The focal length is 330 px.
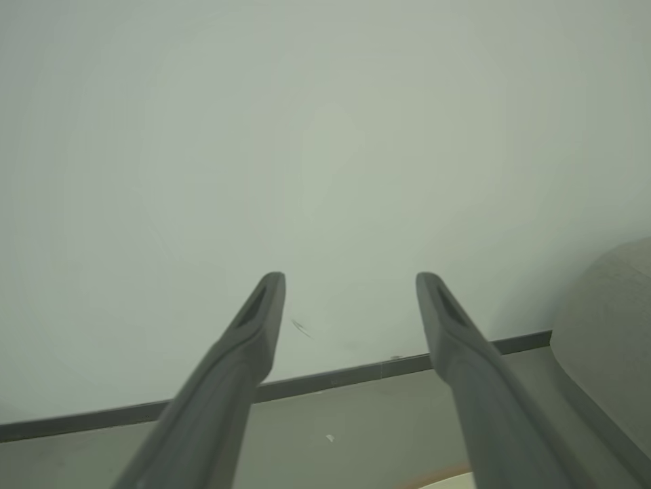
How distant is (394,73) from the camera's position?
0.425 meters

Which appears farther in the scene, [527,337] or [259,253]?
[527,337]

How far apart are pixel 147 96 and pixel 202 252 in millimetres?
222

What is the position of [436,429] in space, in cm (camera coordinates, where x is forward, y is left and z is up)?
(56.9, -19.6, -32.8)

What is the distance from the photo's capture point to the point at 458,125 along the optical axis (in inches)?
18.28

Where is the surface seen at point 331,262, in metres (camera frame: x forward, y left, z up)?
(0.548, -0.011, -0.031)

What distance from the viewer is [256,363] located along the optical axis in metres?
0.084

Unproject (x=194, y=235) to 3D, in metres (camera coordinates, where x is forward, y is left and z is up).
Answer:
(0.503, 0.190, 0.013)

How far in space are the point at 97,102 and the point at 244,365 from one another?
18.37 inches

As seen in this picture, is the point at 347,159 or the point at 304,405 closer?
the point at 347,159

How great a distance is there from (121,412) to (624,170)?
1.012 metres

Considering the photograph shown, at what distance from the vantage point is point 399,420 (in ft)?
1.948

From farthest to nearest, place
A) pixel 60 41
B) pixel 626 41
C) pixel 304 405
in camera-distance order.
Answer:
1. pixel 304 405
2. pixel 626 41
3. pixel 60 41

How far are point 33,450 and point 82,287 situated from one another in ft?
1.142

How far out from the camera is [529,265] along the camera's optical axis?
0.598 m

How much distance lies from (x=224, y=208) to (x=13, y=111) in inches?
10.53

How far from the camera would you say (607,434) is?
18.41 inches

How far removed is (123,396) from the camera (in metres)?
0.621

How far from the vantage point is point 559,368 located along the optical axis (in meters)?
0.575

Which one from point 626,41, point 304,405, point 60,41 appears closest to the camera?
point 60,41

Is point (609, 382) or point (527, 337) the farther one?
point (527, 337)

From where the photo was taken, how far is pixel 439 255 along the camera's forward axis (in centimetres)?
56.5

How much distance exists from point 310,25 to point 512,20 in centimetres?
26.9
